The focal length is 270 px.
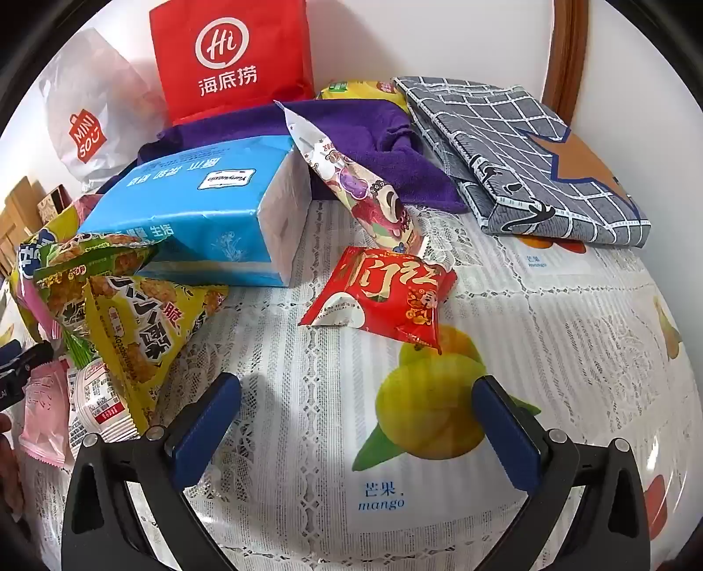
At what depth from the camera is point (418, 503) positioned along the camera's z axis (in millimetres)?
78

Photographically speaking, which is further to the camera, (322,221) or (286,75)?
(286,75)

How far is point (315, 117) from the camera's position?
29.7 centimetres

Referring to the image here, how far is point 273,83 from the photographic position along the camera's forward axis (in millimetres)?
266

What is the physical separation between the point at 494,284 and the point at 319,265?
0.338 ft

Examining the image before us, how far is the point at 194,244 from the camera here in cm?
11.3

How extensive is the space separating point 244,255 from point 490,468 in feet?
0.470

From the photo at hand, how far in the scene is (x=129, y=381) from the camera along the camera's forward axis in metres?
0.077

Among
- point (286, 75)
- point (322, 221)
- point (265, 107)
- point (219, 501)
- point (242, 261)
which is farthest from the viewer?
point (265, 107)

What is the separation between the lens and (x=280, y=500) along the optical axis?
0.079 m

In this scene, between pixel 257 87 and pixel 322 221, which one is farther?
pixel 257 87

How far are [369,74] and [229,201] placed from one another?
0.428 meters

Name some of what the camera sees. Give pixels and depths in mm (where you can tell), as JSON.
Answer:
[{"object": "folded grey checked cloth", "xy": [519, 145], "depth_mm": 238}, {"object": "crumpled purple towel", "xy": [395, 145], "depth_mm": 187}, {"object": "small red foil snack packet", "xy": [387, 291], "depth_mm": 112}, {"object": "rice cracker packet", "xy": [131, 316], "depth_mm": 78}, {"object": "tall cartoon-printed pouch", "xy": [351, 180], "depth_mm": 129}, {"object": "red Haidilao fabric bag", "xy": [229, 52]}]

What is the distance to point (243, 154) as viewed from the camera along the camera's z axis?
122 mm

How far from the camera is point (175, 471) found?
50 millimetres

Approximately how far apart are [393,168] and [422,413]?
0.500 feet

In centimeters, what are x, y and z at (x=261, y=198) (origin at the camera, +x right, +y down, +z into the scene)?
(-3.9, -4.1, 10.2)

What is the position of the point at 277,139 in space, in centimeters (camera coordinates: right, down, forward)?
(-4.7, -9.4, 13.6)
